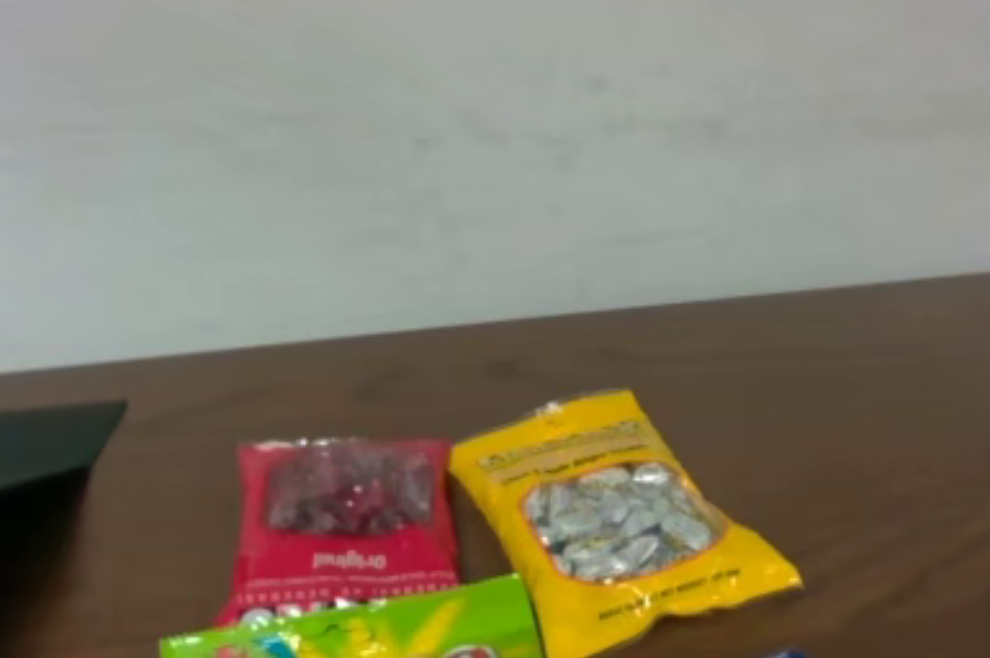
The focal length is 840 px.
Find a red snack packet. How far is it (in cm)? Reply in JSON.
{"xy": [348, 525], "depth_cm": 37.2}
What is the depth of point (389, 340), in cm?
60.9
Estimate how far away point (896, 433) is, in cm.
47.2
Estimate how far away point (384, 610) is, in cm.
32.7
